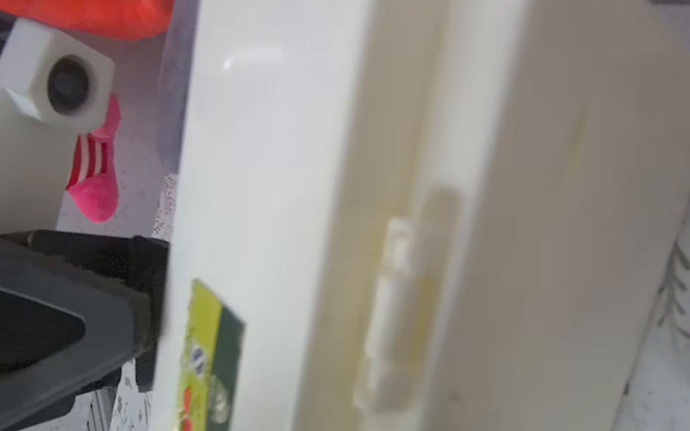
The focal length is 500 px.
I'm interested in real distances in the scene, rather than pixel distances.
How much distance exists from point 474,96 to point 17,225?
18.1 cm

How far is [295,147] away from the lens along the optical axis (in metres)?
0.087

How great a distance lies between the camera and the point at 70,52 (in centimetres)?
18.3

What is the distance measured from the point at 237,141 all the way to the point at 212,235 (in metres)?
0.022

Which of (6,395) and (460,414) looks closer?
(460,414)

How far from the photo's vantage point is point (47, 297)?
131 millimetres

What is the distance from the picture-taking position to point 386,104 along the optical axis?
79 mm

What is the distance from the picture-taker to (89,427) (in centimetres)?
64.7

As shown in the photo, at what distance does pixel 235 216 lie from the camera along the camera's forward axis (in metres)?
0.106

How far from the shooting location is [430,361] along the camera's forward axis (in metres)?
0.077

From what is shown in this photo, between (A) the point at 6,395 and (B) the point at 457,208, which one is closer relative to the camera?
(B) the point at 457,208

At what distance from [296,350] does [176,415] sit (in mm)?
62

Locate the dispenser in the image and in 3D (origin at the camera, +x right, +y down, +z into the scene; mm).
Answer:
(335, 146), at (-1, -10, 78)

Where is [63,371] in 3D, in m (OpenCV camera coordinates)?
(-0.077, 0.040, 0.132)

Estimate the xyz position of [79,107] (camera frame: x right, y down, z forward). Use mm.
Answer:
(-99, -37, 192)

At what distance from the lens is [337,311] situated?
0.080 metres

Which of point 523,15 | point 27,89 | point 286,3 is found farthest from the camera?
point 27,89

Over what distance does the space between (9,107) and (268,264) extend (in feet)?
0.458
